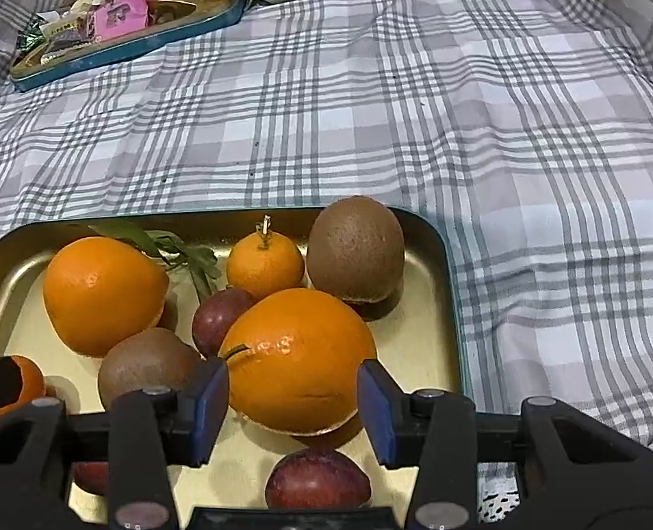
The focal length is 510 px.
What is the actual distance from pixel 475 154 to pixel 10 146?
41.6 centimetres

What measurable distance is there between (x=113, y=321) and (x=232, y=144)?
170 mm

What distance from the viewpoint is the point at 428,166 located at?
307mm

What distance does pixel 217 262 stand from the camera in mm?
312

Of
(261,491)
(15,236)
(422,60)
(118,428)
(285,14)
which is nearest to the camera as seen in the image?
(118,428)

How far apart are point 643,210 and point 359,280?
0.18 metres

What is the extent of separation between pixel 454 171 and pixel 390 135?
5.8 cm

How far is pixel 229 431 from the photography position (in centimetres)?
24.7

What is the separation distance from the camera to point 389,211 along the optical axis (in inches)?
10.70

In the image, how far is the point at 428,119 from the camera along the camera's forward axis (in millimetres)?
341

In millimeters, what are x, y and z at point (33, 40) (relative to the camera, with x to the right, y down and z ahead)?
(-358, -275, 511)

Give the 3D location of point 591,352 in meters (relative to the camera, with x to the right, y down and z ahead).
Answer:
(0.143, 0.048, 0.247)

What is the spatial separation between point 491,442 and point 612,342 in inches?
8.01

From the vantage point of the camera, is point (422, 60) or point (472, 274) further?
point (422, 60)

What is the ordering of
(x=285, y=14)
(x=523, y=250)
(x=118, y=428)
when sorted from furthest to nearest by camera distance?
(x=285, y=14), (x=523, y=250), (x=118, y=428)

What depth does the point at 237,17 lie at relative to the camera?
48.9 centimetres

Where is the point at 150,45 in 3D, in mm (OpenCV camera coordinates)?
(-183, -231, 481)

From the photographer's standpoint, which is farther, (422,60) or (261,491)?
(422,60)

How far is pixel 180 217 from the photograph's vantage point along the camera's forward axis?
30.5 cm

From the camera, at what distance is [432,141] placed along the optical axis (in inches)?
12.73

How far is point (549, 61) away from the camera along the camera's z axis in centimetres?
36.0

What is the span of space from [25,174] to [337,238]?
0.30 metres

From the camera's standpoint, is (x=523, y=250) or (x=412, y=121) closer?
(x=523, y=250)
